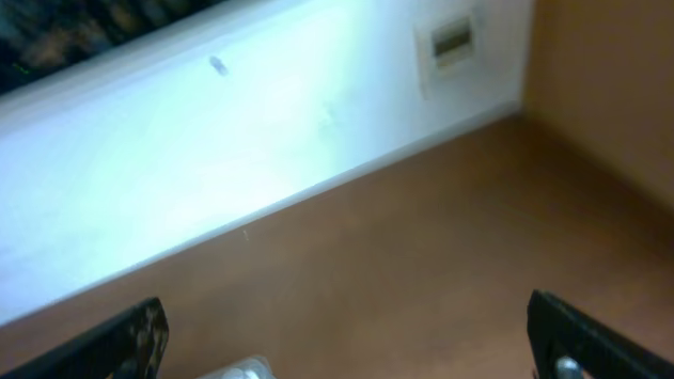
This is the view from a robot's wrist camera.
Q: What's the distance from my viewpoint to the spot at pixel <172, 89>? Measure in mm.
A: ~559 millimeters
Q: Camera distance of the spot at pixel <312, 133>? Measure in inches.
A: ~27.5 inches
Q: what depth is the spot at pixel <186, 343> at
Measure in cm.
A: ~59.9 centimeters
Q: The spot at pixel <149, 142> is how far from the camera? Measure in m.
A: ~0.600 meters
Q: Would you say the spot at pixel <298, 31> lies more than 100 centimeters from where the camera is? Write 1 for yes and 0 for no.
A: 0
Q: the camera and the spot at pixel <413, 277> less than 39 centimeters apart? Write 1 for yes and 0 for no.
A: 0
